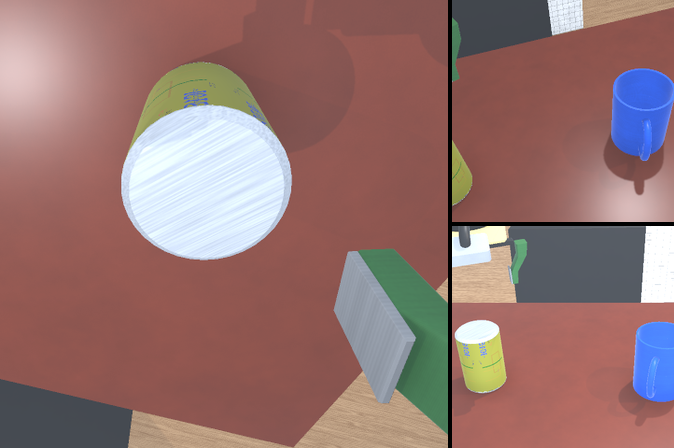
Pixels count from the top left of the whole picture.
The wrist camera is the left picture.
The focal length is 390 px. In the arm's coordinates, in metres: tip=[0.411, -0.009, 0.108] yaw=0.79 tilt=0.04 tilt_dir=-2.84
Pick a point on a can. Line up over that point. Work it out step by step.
Can: pixel (205, 166)
Where the gripper would land: (160, 157)
Gap right in the picture ≈ 0.018 m
Gap up in the picture ≈ -0.004 m
Picture right, in the arm's axes = (cos(yaw), sin(yaw)) = (cos(0.79), sin(0.79)) = (0.704, 0.710)
Picture up, in the arm's axes = (-sin(yaw), cos(yaw)) = (-0.710, 0.704)
Move = gap right × picture right + gap up × picture up = 0.018 × (0.704, 0.710) + (-0.004) × (-0.710, 0.704) = (0.016, 0.010) m
Goal = tip + move = (0.411, -0.009) + (0.016, 0.010) = (0.427, 0.001) m
Distance to move = √(0.016² + 0.010²) = 0.019 m
Lined up before moving (within 0.02 m)? 0.019 < 0.02, so yes
